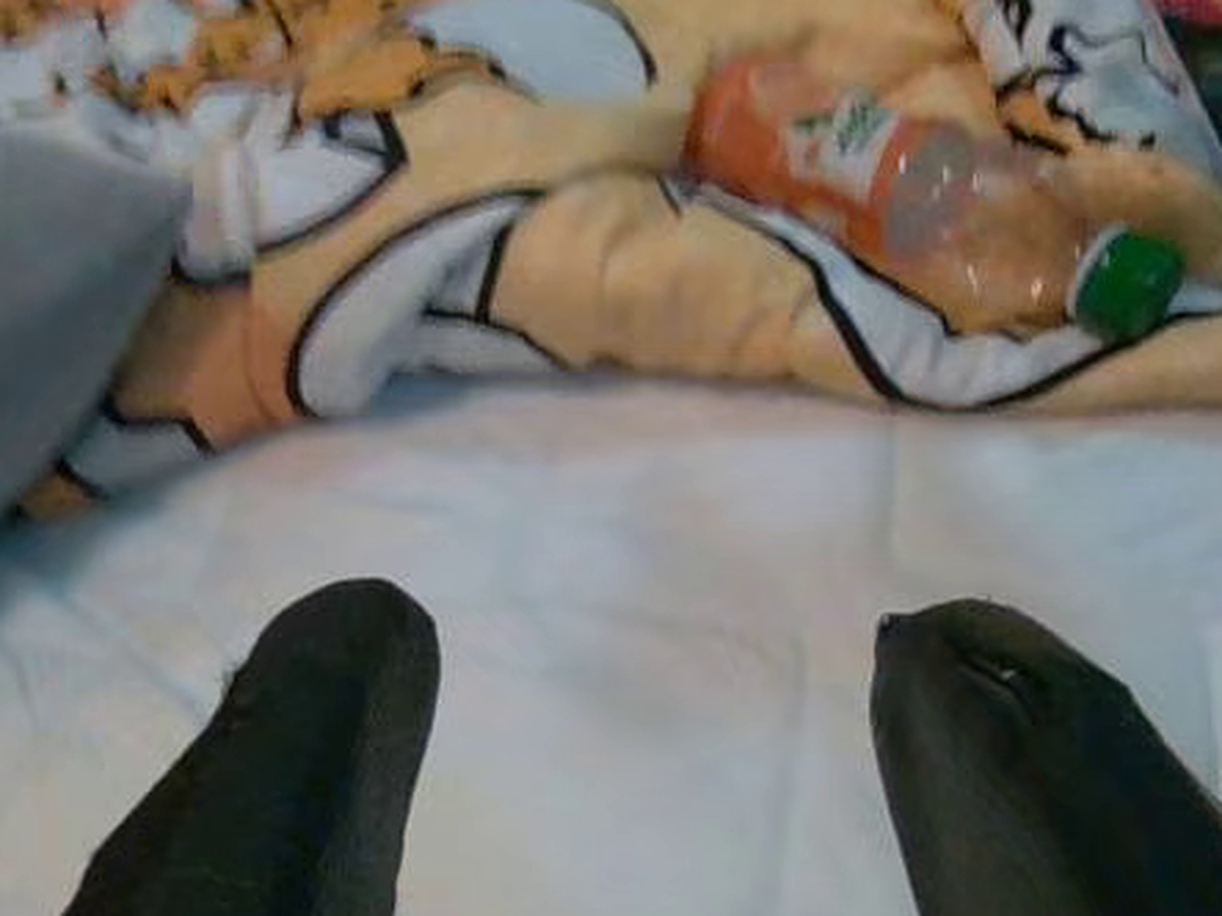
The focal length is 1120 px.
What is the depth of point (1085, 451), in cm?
34.7
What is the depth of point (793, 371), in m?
0.362
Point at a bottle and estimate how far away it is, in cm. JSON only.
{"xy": [961, 216], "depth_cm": 36.3}
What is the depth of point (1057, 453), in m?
0.348
